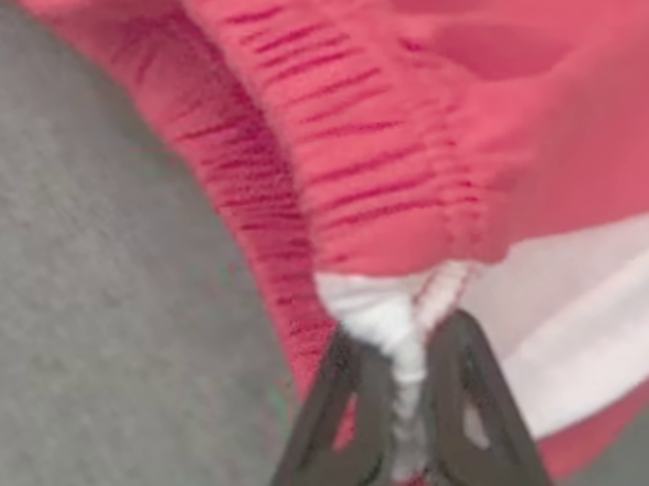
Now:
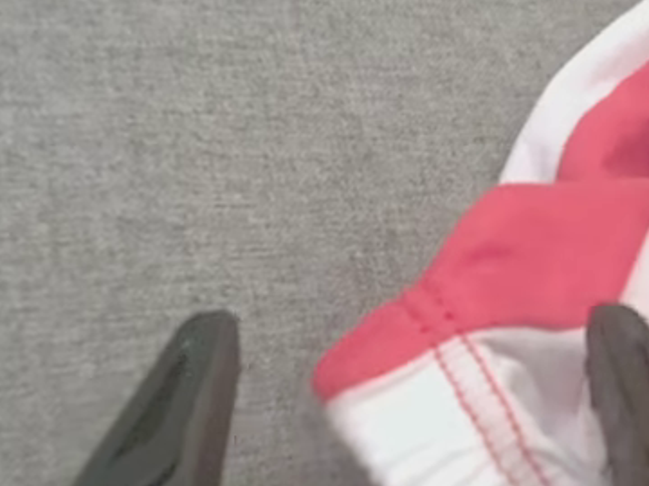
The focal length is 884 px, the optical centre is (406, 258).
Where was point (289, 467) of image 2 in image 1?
out of view
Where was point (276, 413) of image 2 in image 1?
out of view
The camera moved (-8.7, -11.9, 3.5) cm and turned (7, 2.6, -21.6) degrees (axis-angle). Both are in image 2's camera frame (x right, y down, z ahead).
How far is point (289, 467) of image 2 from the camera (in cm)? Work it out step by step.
In image 1: out of view, so can't triangulate
Depth by eye ≈ 12.9 cm
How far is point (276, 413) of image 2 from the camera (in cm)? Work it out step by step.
In image 1: out of view, so can't triangulate
Depth by eye ≈ 13.0 cm
